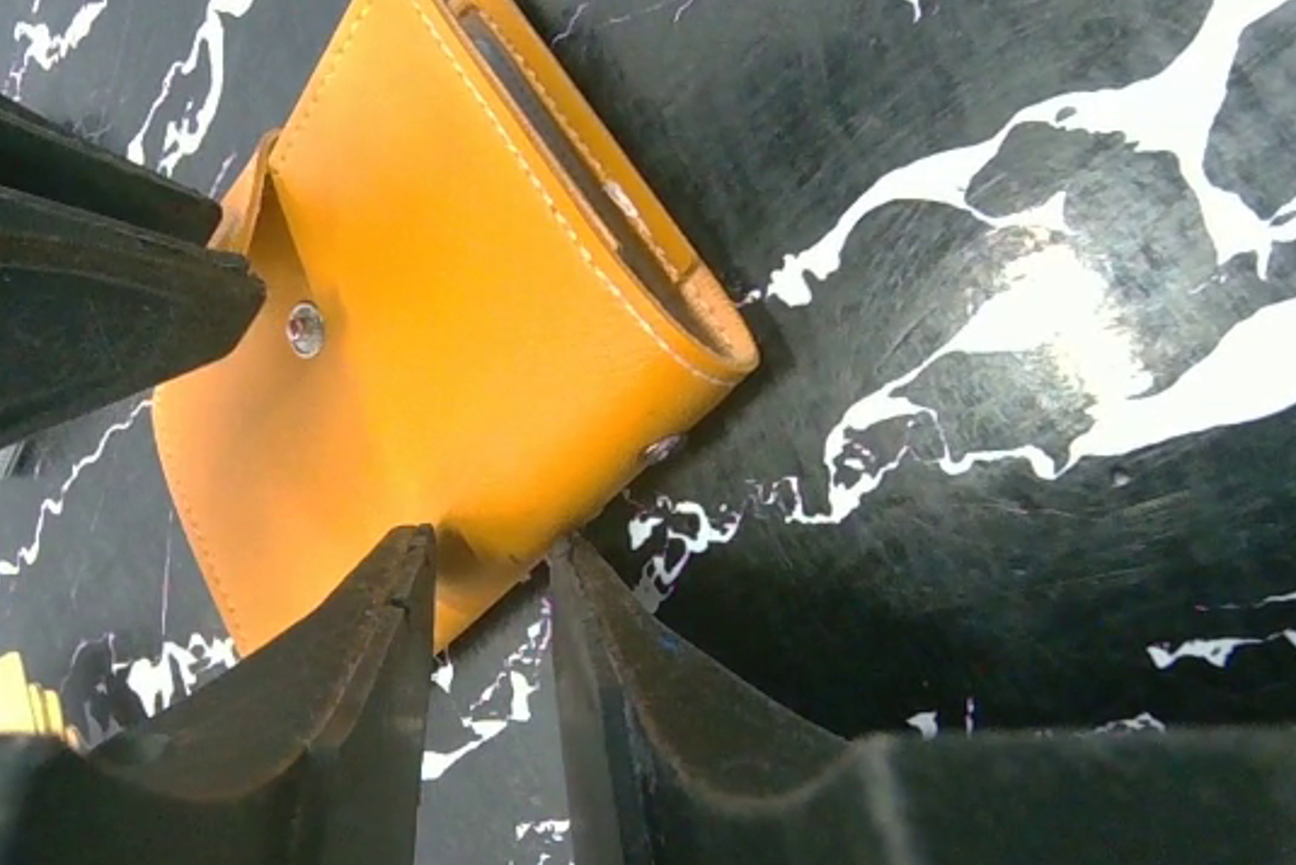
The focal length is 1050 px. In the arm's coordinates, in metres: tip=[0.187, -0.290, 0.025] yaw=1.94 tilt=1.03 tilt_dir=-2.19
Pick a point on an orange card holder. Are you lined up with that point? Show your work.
Orange card holder: at (497, 338)
Spot straight below the gripper: (487, 555)
Offset right in the picture ≈ 0.009 m
Offset up in the picture ≈ 0.031 m
Picture right, in the arm's axes = (cos(yaw), sin(yaw)) = (cos(1.94), sin(1.94)) = (-0.361, 0.933)
Picture up, in the arm's axes = (-sin(yaw), cos(yaw)) = (-0.933, -0.361)
Move = offset right × picture right + offset up × picture up = 0.009 × (-0.361, 0.933) + 0.031 × (-0.933, -0.361) = (-0.032, -0.003) m
New position = tip + move = (0.187, -0.290) + (-0.032, -0.003) = (0.155, -0.293) m
Length of the move = √((-0.032)² + (-0.003)²) = 0.032 m
Lined up (within 0.02 m)? 0.032 ≥ 0.02, so no
